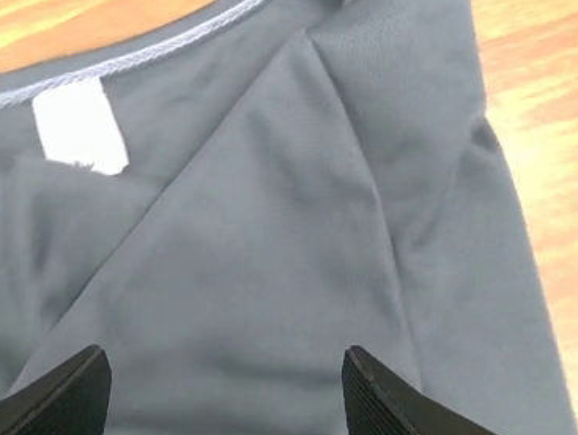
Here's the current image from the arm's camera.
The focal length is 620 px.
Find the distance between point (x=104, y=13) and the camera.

20.9 centimeters

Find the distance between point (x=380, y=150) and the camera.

22.2 centimeters

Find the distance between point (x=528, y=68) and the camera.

23.0 centimeters

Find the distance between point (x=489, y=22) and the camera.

22.8 centimeters

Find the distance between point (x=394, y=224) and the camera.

22.3 centimeters

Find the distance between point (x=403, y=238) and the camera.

22.3 centimeters

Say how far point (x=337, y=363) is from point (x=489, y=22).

13.1 centimeters

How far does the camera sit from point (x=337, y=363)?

21.9 centimeters

